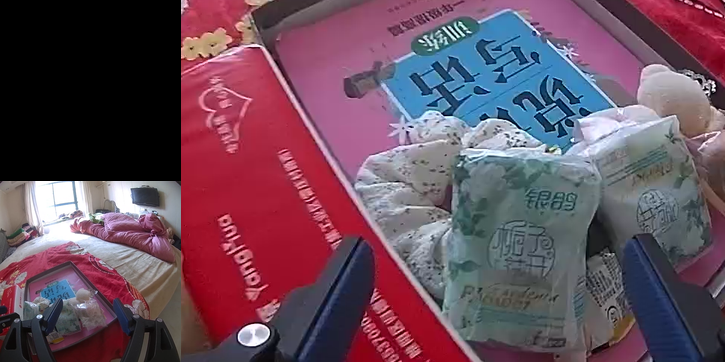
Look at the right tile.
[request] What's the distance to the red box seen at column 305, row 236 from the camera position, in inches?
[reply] 5.5 inches
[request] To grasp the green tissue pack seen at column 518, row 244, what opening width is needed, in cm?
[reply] 5.2 centimeters
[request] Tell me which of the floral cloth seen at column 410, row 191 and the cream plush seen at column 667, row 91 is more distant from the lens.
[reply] the cream plush
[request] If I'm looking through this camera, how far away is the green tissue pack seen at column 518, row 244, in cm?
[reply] 16.2 centimeters
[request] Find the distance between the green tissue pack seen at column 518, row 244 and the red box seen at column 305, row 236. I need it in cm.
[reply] 7.5 centimeters
